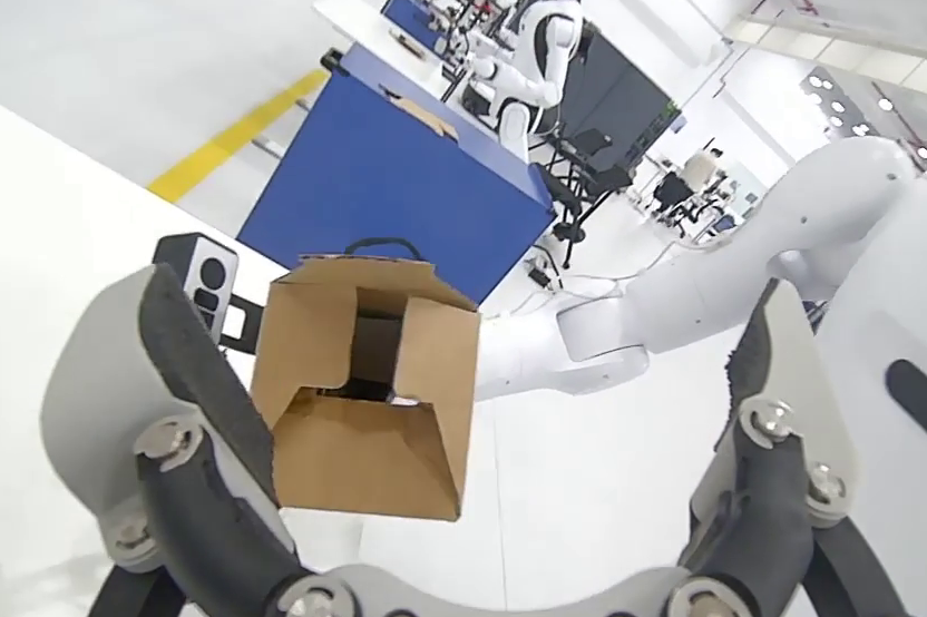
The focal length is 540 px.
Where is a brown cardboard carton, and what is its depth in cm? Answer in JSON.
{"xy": [367, 354], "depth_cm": 22.6}
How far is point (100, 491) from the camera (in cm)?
7.3
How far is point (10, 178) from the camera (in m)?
0.531
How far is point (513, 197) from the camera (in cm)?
131.0
